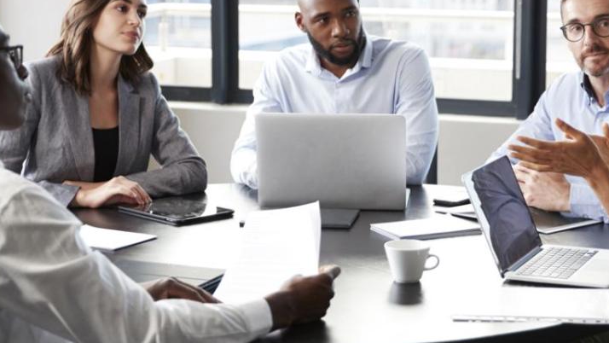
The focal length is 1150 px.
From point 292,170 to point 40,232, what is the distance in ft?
3.94

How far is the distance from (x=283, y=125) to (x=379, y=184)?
277mm

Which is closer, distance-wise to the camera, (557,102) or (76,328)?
(76,328)

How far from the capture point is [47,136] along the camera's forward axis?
10.3 feet

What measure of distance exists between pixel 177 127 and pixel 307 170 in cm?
70

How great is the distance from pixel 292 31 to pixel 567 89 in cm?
196

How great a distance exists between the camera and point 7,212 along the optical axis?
1.57 meters

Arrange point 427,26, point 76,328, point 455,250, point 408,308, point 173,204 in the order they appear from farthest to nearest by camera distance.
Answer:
point 427,26
point 173,204
point 455,250
point 408,308
point 76,328

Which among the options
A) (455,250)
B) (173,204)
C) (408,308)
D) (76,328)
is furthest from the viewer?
(173,204)

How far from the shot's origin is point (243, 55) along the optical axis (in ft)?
16.5

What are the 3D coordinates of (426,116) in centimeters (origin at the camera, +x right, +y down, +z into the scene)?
(36, -16, 339)

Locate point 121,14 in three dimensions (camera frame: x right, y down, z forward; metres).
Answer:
(-0.52, -0.45, 3.30)

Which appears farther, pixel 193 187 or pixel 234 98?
pixel 234 98

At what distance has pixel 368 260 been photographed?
2288 millimetres

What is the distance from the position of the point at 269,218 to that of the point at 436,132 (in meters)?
1.04

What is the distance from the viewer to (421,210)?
110 inches

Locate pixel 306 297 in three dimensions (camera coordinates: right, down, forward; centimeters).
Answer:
(0, 20, 186)

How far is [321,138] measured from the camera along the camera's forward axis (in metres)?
2.68

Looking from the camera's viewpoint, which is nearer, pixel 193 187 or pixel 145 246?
pixel 145 246

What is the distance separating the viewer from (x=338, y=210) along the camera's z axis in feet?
8.90

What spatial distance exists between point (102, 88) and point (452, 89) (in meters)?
1.82

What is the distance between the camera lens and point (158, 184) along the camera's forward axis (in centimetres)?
300

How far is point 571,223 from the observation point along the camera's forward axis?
2631 mm
